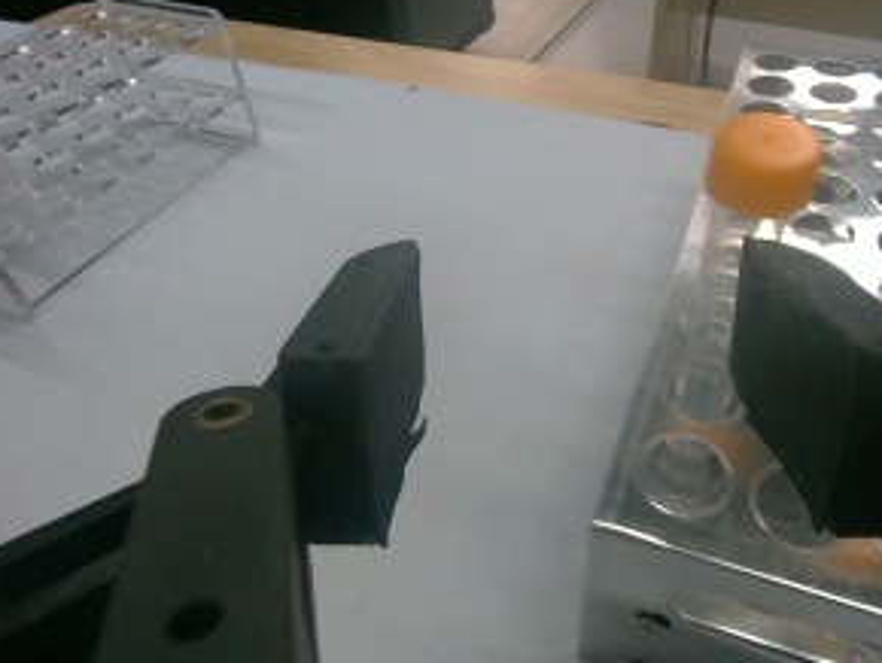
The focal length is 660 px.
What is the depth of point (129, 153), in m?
0.307
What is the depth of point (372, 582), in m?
0.193
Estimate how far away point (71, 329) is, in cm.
27.0
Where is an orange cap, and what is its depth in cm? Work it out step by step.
Position in the image: (767, 153)
Endpoints: (713, 152), (816, 178)
Apparent span = √((816 − 713)² + (178 − 152)²) = 106 px
Actual span ≈ 1.9 cm
Depth = focal length × actual span / apparent span = 660 × 1.9 / 106 = 11.8 cm
